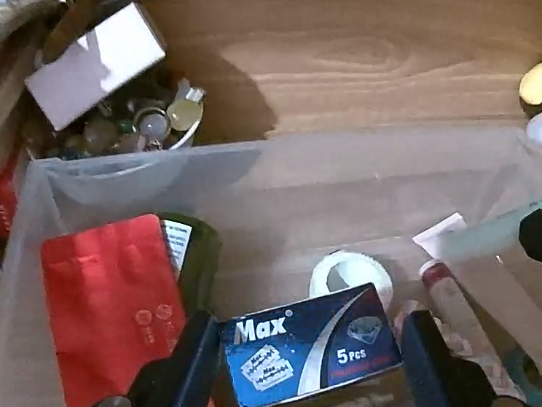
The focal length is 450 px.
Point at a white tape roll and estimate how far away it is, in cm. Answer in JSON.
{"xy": [342, 268], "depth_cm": 21.5}
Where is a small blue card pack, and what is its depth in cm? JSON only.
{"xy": [306, 348], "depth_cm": 11.9}
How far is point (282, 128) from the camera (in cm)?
34.2
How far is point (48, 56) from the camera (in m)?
0.170
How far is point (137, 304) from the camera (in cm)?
15.8
